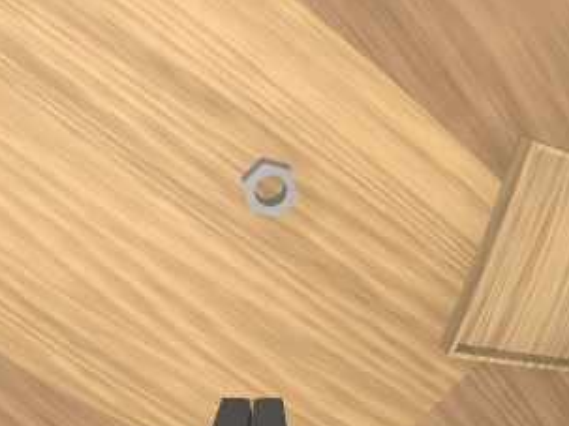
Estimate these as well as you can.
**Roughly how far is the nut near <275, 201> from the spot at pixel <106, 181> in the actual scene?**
11.2 cm

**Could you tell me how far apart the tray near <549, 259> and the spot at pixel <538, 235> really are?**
2.6 cm

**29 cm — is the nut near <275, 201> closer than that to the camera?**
No

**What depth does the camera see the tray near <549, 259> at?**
42.9 cm

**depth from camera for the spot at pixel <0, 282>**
38.8 cm

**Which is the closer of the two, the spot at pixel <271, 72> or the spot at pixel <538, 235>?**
The spot at pixel <271, 72>

